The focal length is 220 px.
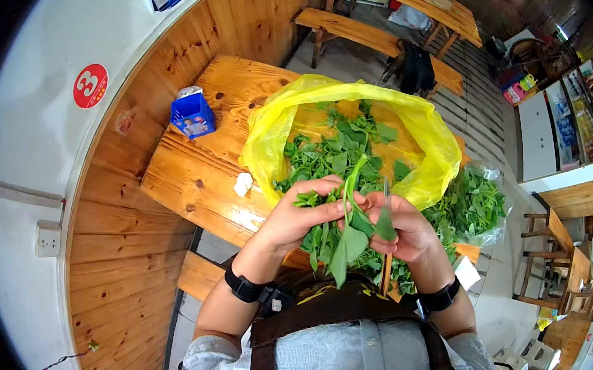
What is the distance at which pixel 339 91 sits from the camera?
46.6 cm

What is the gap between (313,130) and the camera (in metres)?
0.639

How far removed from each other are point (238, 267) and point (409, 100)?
50.8 cm

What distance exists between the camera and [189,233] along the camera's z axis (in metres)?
1.104

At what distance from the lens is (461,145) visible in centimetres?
94.4

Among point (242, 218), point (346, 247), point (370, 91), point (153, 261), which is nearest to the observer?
point (346, 247)

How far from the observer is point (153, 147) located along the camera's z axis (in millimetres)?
623

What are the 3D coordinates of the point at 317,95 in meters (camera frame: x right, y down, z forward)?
(0.046, -0.206, 0.473)

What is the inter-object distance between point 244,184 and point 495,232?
707 mm

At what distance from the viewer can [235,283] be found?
28.3 cm

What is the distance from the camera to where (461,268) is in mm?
507

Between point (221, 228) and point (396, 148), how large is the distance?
1.884ft

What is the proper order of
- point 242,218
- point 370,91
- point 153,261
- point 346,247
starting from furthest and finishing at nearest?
point 153,261, point 242,218, point 370,91, point 346,247

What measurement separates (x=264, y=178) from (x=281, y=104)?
187mm

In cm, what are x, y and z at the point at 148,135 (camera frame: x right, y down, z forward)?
(-48.5, -16.4, 58.4)

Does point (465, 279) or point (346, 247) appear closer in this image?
point (346, 247)

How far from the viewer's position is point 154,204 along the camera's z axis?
79.9 centimetres

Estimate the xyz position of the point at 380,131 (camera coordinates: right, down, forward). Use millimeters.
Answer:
(261, -171, 642)

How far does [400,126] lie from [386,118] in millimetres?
55

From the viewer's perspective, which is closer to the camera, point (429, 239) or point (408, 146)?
point (429, 239)

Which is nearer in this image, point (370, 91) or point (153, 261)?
point (370, 91)

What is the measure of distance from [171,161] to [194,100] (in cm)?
20.5

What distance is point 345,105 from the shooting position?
25.84 inches
